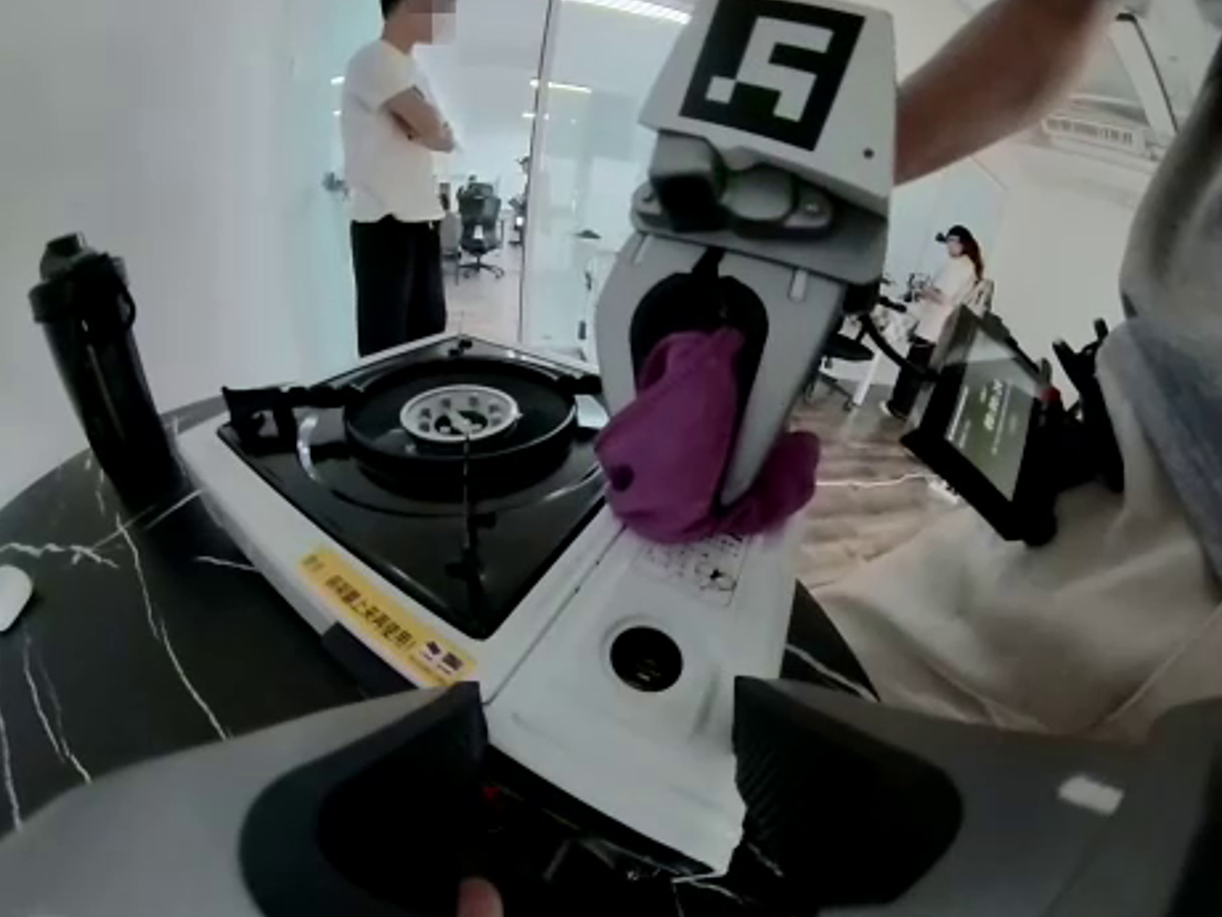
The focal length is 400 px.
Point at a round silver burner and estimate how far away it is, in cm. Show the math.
Pixel: (459, 412)
Edge pixels: (401, 413), (518, 413)
Size in pixels = 518 - 401 = 117 px
Actual size ≈ 6.8 cm
Depth = focal length · actual size / size in pixels = 400 · 6.8 / 117 = 23.2 cm
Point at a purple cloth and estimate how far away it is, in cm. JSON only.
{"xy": [664, 449], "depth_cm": 13.3}
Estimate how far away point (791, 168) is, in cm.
10.8
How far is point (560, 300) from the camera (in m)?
2.68
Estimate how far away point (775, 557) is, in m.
0.16
